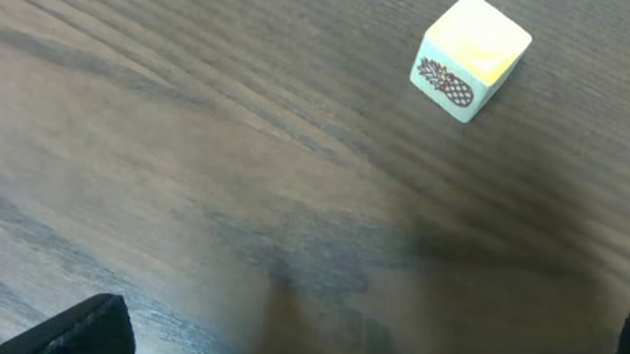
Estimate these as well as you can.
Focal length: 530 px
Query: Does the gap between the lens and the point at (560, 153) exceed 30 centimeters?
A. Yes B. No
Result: B
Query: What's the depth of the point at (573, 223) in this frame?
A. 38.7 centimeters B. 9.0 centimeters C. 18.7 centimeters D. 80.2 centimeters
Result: C
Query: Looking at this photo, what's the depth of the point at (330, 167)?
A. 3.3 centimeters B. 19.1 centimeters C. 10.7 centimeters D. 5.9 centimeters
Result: B
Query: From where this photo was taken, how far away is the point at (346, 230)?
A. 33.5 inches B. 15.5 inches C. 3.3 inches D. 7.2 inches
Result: D
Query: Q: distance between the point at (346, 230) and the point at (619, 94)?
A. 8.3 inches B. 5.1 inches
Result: B
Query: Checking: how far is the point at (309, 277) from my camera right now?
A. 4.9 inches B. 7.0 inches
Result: B
